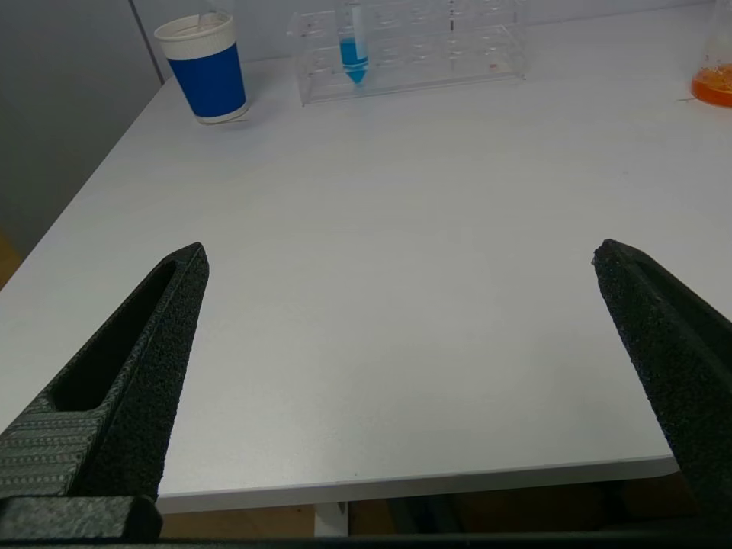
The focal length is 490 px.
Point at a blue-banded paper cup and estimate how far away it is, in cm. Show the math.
Location: (199, 50)
Opposite edges: (175, 74), (239, 63)
Span in pixels = sqrt((239 - 175)^2 + (74 - 63)^2) = 65 px
Real span ≈ 6.3 cm
Depth = focal length * real span / span in pixels = 490 * 6.3 / 65 = 47.5 cm
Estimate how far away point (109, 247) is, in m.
0.374
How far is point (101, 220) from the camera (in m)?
0.403
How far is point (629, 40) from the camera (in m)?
0.540
